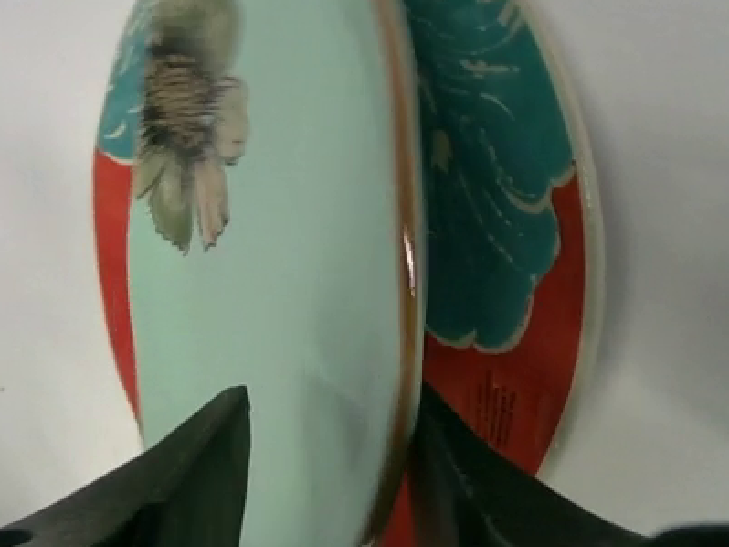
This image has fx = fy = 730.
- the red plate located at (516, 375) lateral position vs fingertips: 4.1 cm to the right
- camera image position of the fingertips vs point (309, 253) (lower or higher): lower
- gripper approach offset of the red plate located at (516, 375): 1.0 cm
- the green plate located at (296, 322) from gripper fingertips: 3.4 cm
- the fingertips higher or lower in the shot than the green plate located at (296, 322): lower
